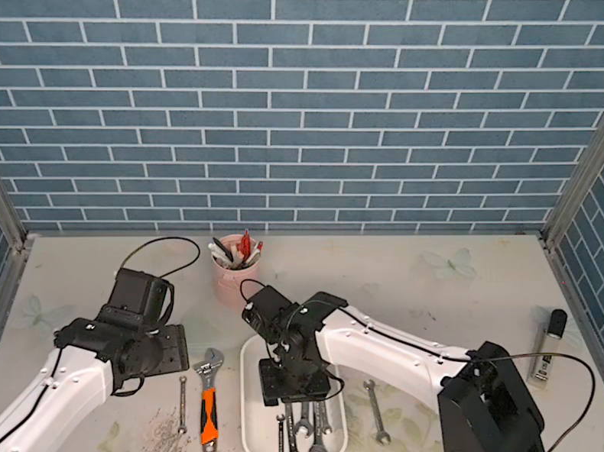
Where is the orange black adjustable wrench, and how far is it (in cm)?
(213, 359), 101.7 cm
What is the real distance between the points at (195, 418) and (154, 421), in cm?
6.8
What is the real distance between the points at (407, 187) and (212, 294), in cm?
46.3
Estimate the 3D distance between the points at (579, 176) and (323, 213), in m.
0.520
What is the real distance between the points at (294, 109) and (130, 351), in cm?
60.6
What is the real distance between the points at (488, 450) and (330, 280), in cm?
64.7
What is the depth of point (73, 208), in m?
1.216
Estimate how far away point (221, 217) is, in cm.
124.2
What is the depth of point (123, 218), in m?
1.246
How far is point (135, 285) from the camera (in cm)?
66.6
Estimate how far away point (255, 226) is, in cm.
125.6
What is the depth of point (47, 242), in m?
1.232
